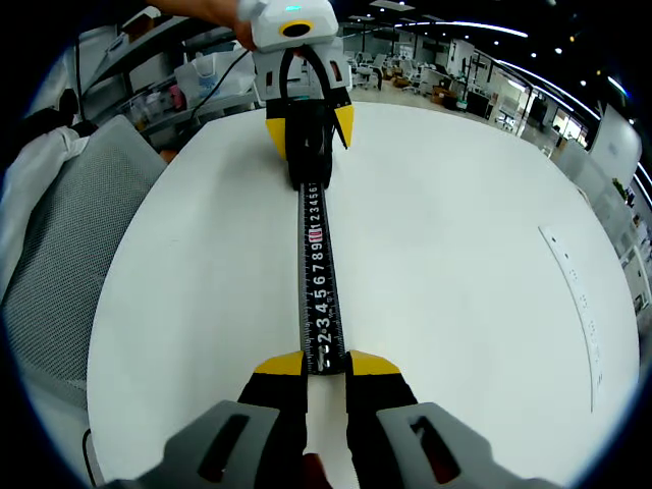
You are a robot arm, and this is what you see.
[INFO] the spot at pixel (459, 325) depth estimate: 13 centimeters.
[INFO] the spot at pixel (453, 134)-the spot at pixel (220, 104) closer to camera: The spot at pixel (453, 134).
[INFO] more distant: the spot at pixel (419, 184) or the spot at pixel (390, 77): The spot at pixel (390, 77).
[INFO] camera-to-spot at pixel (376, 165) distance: 25 centimeters.
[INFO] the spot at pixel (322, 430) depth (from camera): 10 centimeters.
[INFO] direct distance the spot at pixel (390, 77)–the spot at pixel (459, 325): 571 centimeters.
